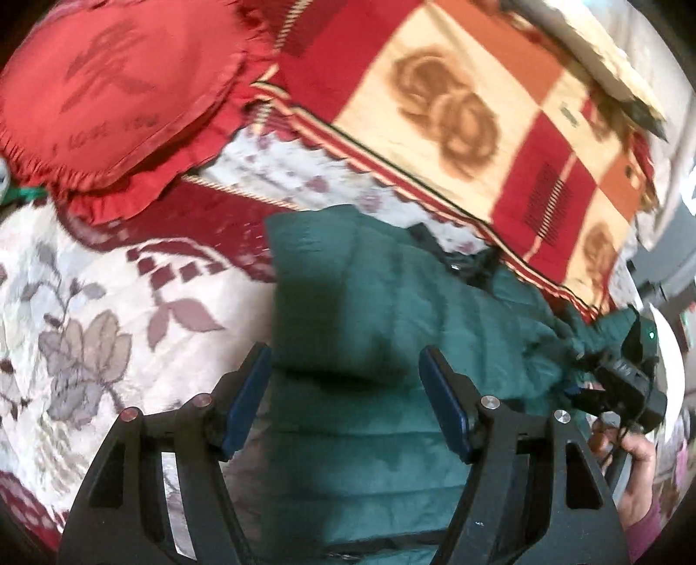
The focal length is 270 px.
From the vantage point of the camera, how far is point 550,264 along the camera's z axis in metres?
0.432

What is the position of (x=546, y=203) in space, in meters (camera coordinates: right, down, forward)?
(0.380, -0.155, 0.383)

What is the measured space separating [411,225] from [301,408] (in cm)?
29.7

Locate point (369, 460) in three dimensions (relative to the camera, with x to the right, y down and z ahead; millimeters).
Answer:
(18, 122, 158)

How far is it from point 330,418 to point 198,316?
14.9 centimetres

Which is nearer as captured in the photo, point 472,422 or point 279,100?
point 472,422

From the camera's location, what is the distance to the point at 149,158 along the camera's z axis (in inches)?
8.96

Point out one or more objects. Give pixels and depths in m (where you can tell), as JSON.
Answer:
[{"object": "floral bedspread", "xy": [87, 339]}, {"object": "green puffer jacket", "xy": [370, 313], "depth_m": 0.212}, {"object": "red frilled cushion", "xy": [109, 96]}, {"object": "red-and-cream quilt", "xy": [457, 122], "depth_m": 0.315}]

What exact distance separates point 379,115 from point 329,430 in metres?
0.355

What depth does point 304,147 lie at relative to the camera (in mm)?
312

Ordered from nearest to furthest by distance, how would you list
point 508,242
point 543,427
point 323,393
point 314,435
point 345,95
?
1. point 543,427
2. point 314,435
3. point 323,393
4. point 345,95
5. point 508,242

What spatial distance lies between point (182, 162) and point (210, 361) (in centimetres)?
24.7

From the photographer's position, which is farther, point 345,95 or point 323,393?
point 345,95

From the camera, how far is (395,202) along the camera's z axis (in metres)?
0.360

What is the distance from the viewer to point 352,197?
0.349 meters

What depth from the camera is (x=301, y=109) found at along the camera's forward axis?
0.914ft

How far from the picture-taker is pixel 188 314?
0.716 feet

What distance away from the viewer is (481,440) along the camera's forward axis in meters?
0.062
